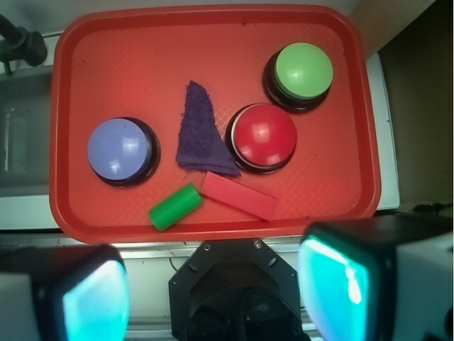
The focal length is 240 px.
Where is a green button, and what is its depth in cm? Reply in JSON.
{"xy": [304, 70], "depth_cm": 27.4}
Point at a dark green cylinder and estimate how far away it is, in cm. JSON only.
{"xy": [175, 207], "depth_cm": 26.9}
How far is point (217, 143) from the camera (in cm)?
28.8
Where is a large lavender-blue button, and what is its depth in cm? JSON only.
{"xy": [120, 150], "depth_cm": 25.0}
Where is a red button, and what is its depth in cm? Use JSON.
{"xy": [263, 135], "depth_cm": 25.8}
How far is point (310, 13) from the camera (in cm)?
31.1
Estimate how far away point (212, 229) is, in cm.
27.8
